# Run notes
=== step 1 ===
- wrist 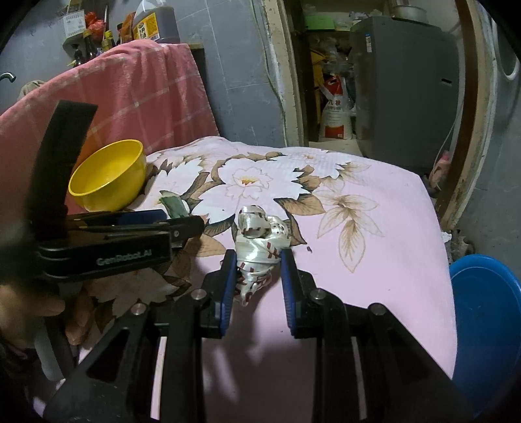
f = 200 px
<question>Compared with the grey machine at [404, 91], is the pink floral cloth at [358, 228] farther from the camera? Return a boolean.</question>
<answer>False</answer>
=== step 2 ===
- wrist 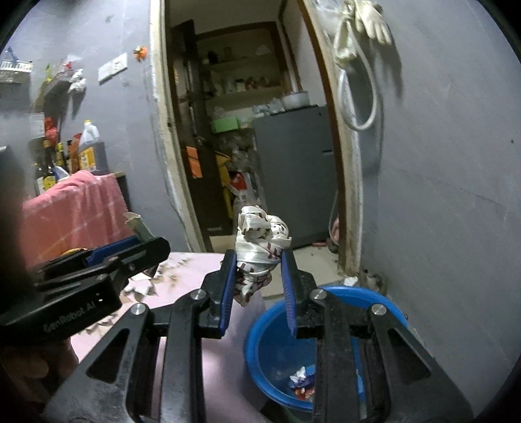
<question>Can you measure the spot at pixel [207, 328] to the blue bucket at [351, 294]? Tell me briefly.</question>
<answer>376 millimetres or so.</answer>
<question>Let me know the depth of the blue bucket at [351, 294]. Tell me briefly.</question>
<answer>Roughly 347 millimetres from the viewpoint.</answer>
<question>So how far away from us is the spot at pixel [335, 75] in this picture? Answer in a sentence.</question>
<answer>Its depth is about 639 millimetres.</answer>
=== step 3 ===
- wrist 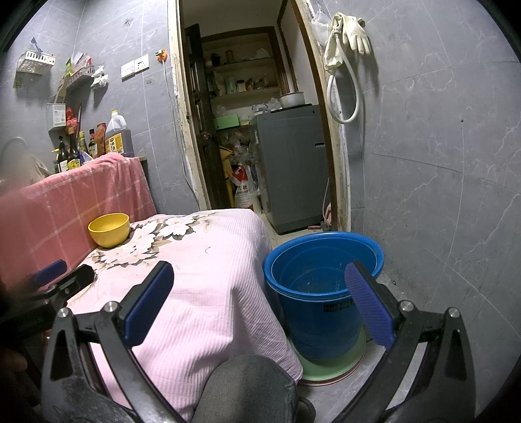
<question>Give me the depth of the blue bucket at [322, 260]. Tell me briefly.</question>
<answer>Roughly 543 millimetres from the viewpoint.</answer>
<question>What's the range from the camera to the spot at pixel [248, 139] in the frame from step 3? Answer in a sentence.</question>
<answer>It's about 1744 millimetres away.</answer>
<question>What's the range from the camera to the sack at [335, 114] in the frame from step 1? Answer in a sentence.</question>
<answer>That's 1260 millimetres.</answer>
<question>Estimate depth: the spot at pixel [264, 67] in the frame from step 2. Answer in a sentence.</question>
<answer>Its depth is about 1693 millimetres.</answer>
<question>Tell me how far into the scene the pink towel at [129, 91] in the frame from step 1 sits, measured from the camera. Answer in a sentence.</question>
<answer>Its depth is about 280 millimetres.</answer>
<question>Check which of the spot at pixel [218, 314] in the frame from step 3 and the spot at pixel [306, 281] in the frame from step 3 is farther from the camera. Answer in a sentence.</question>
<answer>It would be the spot at pixel [306, 281] in the frame from step 3.</answer>
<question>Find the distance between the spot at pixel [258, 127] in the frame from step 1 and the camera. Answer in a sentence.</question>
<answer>It's about 611 millimetres away.</answer>
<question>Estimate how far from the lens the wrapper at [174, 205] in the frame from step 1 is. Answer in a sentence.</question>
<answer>It's about 171 millimetres away.</answer>
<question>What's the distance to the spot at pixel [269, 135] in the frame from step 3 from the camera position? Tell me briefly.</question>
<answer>Roughly 1214 millimetres.</answer>
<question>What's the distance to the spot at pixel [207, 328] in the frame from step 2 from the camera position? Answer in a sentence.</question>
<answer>That's 65 millimetres.</answer>
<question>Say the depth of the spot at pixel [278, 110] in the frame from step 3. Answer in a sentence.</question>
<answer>It's about 1179 millimetres away.</answer>
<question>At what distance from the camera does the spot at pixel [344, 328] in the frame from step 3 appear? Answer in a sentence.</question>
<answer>I'd estimate 341 millimetres.</answer>
